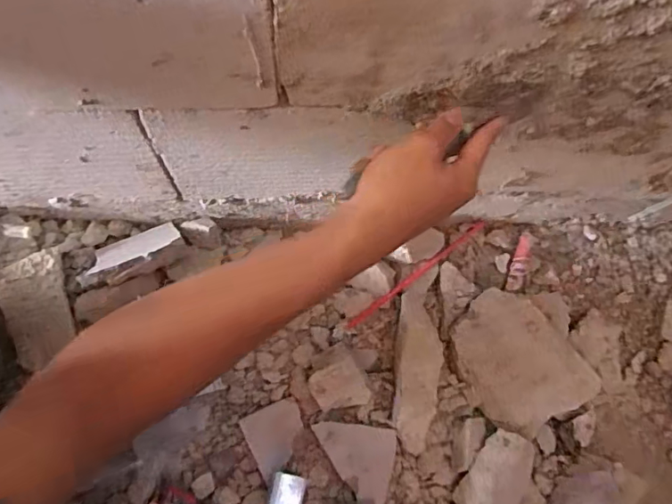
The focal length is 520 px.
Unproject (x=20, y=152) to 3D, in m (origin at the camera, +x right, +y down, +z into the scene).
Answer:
(-0.313, -0.099, 0.518)

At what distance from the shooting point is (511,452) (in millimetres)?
672

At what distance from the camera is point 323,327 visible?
74.9 cm

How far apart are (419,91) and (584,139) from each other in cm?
21.6

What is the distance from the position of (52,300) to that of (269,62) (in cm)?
43.9

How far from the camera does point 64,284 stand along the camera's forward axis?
672 millimetres

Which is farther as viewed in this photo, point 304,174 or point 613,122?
point 304,174

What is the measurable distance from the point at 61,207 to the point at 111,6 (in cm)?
36.6

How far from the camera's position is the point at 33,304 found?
0.640 metres

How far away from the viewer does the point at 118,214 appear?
686 mm

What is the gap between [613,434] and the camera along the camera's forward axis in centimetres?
76.7

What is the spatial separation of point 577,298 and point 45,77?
0.765m

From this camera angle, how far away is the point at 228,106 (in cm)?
46.1

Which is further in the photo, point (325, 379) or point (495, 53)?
point (325, 379)

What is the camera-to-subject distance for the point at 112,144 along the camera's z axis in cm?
50.8

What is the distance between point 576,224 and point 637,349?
21.3cm

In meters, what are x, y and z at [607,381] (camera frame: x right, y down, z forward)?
(0.387, 0.185, 0.743)

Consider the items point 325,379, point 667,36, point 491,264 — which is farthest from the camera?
point 491,264

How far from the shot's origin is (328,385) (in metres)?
0.684

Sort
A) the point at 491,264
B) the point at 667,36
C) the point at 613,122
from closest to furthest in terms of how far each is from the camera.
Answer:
the point at 667,36 < the point at 613,122 < the point at 491,264

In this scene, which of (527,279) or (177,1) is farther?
(527,279)

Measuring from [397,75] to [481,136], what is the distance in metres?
0.093

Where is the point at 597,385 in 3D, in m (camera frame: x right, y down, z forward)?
(0.363, 0.185, 0.723)
